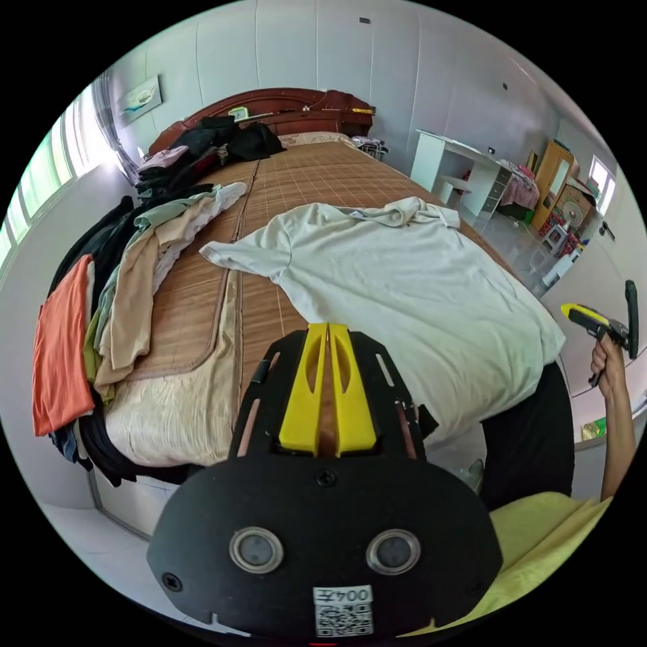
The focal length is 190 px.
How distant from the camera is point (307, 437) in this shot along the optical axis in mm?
61

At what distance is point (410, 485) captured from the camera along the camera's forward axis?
1.65 inches

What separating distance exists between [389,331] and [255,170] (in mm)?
1129

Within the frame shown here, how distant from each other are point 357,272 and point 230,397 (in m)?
0.32

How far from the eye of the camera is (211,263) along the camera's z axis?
0.41 meters

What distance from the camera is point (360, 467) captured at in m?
0.05

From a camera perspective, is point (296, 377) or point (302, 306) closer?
point (296, 377)

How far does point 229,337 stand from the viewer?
1.003 ft

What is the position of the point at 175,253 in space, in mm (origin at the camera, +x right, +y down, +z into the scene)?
(-439, -226, 430)

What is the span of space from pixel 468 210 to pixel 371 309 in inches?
112.69

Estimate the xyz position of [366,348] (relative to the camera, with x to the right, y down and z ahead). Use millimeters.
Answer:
(22, 9, 101)

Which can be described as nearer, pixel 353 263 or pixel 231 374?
pixel 231 374

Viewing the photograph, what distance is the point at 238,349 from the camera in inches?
11.56

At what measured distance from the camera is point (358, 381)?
0.08 meters

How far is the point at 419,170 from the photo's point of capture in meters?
1.42

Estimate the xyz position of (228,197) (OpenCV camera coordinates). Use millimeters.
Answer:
(-361, -494, 553)

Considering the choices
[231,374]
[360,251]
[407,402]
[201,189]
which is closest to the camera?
[407,402]

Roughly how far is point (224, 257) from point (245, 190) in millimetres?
456

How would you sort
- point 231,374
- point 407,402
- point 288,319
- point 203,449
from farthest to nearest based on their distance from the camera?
point 288,319, point 231,374, point 203,449, point 407,402

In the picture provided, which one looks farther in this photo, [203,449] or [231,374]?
[231,374]

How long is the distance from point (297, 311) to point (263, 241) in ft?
0.73

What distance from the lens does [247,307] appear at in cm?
34.1

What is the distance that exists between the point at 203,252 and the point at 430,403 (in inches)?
21.78
